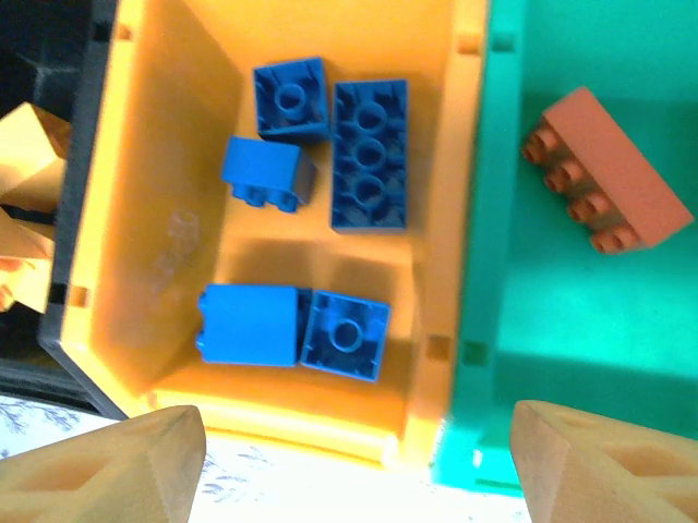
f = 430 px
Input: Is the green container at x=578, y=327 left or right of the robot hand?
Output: Right
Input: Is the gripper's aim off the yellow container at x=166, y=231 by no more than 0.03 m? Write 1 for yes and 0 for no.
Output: 0
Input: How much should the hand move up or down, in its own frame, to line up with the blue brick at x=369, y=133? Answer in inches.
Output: Up 1.8 in
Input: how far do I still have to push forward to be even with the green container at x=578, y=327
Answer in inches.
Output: 3.3 in
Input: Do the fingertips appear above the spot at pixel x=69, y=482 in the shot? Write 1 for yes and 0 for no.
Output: 1
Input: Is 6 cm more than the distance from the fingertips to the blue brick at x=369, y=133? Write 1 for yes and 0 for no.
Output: 0
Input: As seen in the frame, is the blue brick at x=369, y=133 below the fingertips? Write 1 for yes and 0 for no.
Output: 0
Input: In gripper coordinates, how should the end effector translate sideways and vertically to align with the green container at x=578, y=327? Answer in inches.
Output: Right 3.8 in; down 1.3 in
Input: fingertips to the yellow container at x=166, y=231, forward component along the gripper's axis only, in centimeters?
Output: 8.5 cm
